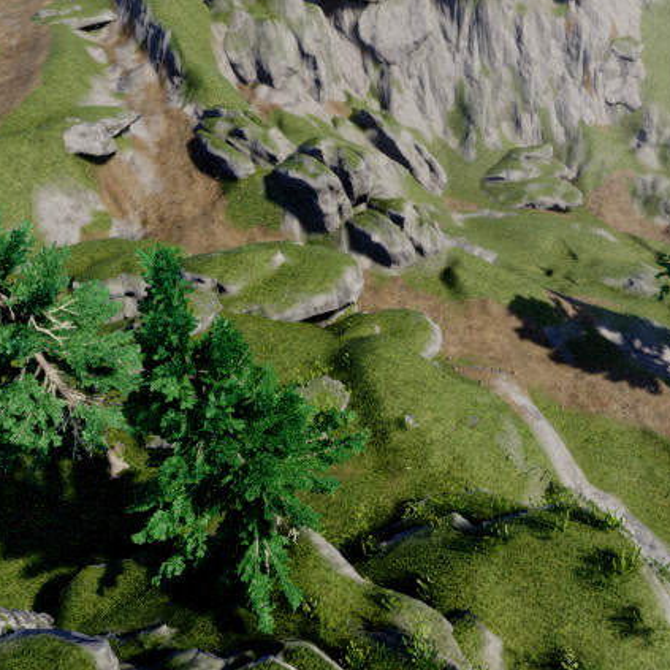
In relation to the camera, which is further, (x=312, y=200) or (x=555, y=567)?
(x=312, y=200)

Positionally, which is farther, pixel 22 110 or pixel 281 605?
pixel 22 110

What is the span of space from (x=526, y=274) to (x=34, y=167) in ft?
132

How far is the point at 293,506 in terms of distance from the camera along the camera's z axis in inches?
425

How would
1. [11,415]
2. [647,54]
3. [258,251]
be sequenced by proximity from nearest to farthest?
1. [11,415]
2. [258,251]
3. [647,54]

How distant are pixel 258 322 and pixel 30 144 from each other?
80.4 ft

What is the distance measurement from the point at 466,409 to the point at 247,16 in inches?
2048

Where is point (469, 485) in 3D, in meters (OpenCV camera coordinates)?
(4.72, 5.14, 18.21)

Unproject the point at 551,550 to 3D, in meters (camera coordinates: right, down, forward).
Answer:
(5.56, 5.41, 13.46)

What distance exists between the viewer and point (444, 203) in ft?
192

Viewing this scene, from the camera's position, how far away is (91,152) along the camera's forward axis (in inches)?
1444

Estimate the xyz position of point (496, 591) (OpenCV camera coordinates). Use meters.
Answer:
(3.96, 6.15, 12.99)

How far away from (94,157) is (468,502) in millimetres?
35880

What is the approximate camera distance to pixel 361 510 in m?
17.6

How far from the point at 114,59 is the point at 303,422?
51668mm

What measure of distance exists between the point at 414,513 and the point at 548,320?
2288 centimetres

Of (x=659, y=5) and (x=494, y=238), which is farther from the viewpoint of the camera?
(x=659, y=5)

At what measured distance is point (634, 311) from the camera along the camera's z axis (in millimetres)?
40667

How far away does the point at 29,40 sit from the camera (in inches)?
1882

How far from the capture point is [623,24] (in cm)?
6243

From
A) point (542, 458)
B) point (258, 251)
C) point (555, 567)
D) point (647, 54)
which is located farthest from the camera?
point (647, 54)

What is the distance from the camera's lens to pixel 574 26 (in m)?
60.6

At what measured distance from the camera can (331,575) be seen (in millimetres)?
12575
